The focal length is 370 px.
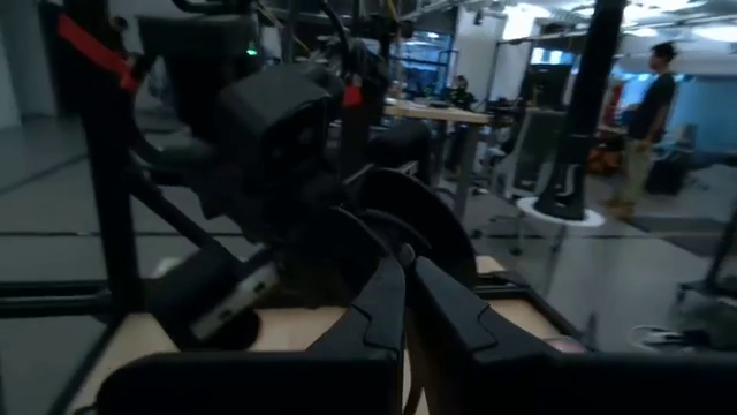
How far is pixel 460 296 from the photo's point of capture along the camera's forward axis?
0.252 ft

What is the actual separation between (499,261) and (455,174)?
93.4 cm

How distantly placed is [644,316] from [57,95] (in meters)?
6.783

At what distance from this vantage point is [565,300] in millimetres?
2328

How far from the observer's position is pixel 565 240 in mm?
3261

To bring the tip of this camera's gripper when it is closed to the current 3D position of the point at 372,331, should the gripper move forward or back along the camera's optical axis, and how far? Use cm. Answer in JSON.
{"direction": "back", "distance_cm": 4.6}

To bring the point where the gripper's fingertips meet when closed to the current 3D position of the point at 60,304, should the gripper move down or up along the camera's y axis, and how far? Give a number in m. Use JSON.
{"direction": "down", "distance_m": 0.128}

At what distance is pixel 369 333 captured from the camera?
0.063 m

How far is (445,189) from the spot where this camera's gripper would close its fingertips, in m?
3.134

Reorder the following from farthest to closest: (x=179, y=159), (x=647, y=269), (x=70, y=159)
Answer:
(x=70, y=159) → (x=647, y=269) → (x=179, y=159)

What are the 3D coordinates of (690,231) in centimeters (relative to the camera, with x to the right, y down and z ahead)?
(329.4, 22.4, 382.6)

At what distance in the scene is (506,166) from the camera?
3211mm

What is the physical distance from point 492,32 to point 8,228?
520.3cm

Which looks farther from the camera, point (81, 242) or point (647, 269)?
point (647, 269)

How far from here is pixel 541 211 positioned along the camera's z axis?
1800 millimetres

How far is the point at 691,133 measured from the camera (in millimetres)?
4324

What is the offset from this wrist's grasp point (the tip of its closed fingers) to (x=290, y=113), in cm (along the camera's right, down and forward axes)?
(-4.8, -6.2, 6.0)

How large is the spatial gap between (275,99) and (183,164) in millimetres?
94

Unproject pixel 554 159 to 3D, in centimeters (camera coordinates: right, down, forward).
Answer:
(88.4, -24.2, 180.3)

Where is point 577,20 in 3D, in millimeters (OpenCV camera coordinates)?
(2525, -2328, 4549)

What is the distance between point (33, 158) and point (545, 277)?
4741 millimetres

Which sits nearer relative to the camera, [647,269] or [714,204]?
[647,269]

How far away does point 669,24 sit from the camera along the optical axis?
4.289 meters

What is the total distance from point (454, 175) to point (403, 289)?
133.31 inches

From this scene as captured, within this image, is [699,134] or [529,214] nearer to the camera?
[529,214]

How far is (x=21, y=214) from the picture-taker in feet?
8.340

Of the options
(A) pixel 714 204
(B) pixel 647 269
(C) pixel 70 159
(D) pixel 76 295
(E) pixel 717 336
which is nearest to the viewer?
(D) pixel 76 295
